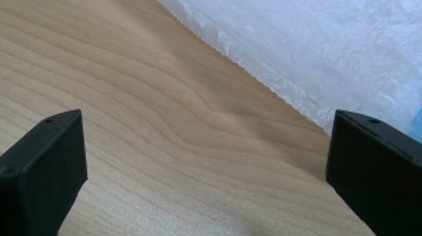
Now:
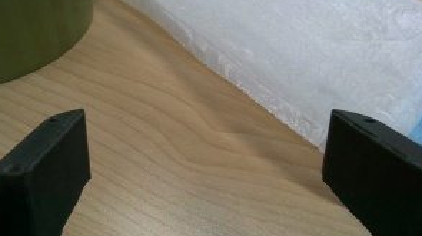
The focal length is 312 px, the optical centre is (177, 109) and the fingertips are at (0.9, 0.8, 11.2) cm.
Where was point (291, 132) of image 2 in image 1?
[293, 113]
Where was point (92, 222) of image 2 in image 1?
[82, 203]
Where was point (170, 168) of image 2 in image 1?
[166, 148]
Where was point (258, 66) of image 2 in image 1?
[260, 44]
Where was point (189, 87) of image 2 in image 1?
[186, 66]
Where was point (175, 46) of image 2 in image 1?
[171, 22]
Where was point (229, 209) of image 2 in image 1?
[226, 192]
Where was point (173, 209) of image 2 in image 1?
[168, 191]
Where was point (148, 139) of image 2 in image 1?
[142, 118]
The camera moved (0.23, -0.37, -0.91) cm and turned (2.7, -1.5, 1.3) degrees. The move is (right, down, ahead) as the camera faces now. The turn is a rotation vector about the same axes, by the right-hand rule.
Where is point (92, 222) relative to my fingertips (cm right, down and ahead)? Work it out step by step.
Match in image 1: (82, 203)
Lens distortion: small
Without the rotation = (82, 203) rotated by (-2.7, 1.5, -1.3) degrees = (92, 221)
Parallax in y = 221 - 222 = -1 px, too small to triangulate
Depth ≈ 13.8 cm
Right of the camera = (x - centre x) * depth / focal length = (92 - 177) * 13.8 / 312 = -3.8 cm
Down from the camera = (y - centre y) * depth / focal length = (222 - 109) * 13.8 / 312 = 5.0 cm
Offset = (right, down, depth) - fingertips = (-3.8, 5.0, 13.8) - (0.9, 0.8, 11.2) = (-4.7, 4.2, 2.6) cm
Would closing now pinch that exact spot? no
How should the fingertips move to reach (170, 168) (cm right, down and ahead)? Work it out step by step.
Match in image 1: (166, 148)
Lens distortion: small
Without the rotation = (166, 148) rotated by (-2.7, 1.5, -1.3) degrees = (175, 163)
Parallax in x = 175 - 170 = 5 px, too small to triangulate
Depth ≈ 15.8 cm
Right of the camera = (x - centre x) * depth / focal length = (170 - 177) * 15.8 / 312 = -0.4 cm
Down from the camera = (y - centre y) * depth / focal length = (168 - 109) * 15.8 / 312 = 3.0 cm
Offset = (right, down, depth) - fingertips = (-0.4, 3.0, 15.8) - (0.9, 0.8, 11.2) = (-1.3, 2.2, 4.6) cm
Would closing now pinch that exact spot? no
